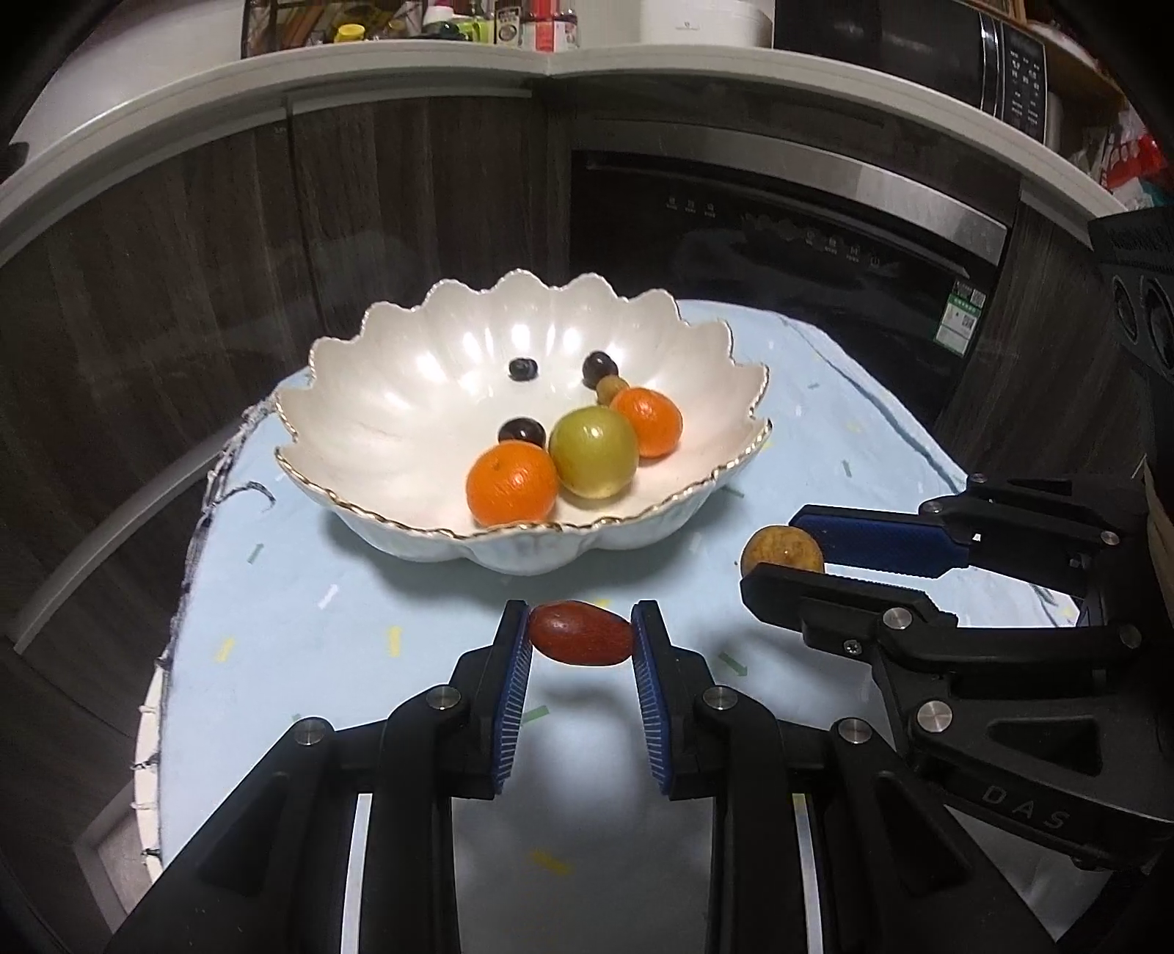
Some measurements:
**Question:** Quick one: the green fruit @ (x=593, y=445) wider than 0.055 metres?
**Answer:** No

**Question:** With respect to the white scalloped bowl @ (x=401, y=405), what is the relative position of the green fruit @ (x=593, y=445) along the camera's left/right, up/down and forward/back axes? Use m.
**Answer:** Right: 0.132 metres, down: 0.040 metres and back: 0.076 metres

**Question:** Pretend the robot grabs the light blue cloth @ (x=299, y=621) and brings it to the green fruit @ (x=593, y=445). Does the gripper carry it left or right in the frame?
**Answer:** Right

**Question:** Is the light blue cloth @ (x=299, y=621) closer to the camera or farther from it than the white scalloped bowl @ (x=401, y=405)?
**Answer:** Closer

